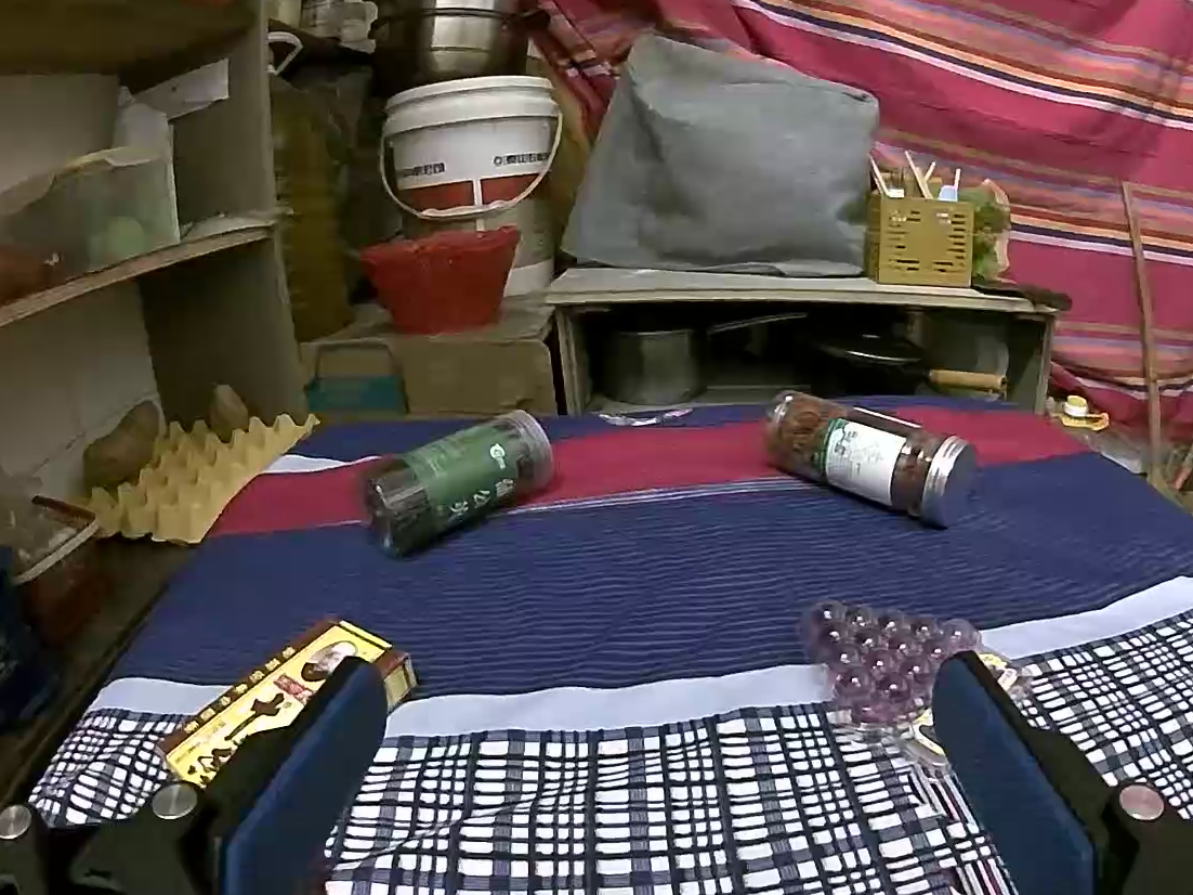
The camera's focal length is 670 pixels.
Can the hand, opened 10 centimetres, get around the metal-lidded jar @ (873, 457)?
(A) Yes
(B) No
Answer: A
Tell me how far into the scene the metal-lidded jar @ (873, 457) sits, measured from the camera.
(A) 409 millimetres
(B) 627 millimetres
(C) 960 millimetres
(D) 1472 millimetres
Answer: A
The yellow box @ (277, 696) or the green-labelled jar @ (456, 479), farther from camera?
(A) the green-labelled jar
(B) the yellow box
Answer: A
